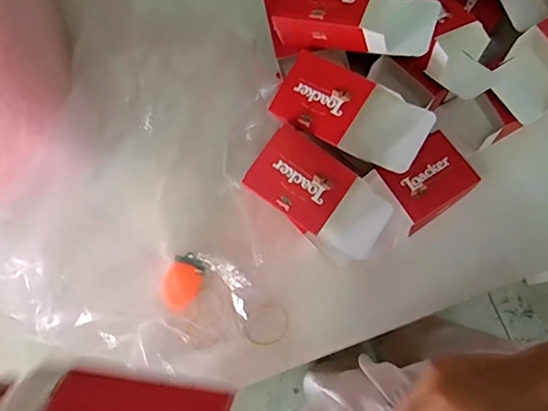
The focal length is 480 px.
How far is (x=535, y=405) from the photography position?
0.980ft

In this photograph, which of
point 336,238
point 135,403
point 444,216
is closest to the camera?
point 135,403

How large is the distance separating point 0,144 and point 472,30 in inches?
20.55

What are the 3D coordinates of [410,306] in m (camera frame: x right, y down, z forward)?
(0.165, 0.123, 0.581)

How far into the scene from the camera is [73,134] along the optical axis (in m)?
0.551

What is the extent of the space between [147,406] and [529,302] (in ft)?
4.041

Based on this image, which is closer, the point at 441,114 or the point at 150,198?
the point at 150,198

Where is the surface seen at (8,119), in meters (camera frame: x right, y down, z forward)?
(-0.233, -0.075, 0.420)

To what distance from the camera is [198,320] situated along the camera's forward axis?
54.7 centimetres

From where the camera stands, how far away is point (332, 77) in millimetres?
523

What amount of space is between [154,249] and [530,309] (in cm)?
109.2

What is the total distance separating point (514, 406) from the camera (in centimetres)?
30.3

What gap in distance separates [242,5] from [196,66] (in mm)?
116

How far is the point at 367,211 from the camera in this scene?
0.550 metres

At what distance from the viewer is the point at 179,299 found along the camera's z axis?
0.556 m

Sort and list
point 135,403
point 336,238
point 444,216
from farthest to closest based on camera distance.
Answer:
point 444,216 > point 336,238 > point 135,403

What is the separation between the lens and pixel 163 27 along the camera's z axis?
2.112 ft

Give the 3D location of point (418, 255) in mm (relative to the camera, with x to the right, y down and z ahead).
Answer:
(179, 62, 594)

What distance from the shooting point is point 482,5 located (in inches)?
24.64

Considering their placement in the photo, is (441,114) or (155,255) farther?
(441,114)

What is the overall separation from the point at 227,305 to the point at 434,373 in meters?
0.295

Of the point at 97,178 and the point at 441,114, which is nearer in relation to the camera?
the point at 97,178

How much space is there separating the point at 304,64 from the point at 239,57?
12.7cm
